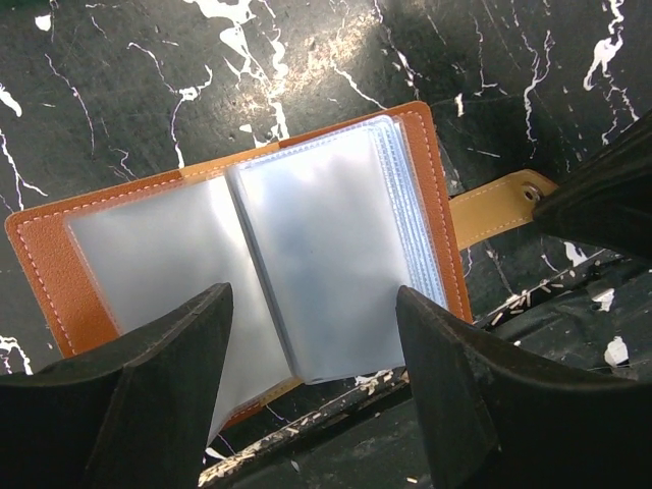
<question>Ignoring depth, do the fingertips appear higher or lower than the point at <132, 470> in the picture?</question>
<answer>higher</answer>
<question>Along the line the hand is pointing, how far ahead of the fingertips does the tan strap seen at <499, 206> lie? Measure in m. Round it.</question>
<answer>0.04</answer>
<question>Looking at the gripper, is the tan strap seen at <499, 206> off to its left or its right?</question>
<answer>right</answer>
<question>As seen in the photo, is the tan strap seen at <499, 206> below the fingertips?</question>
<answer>no</answer>
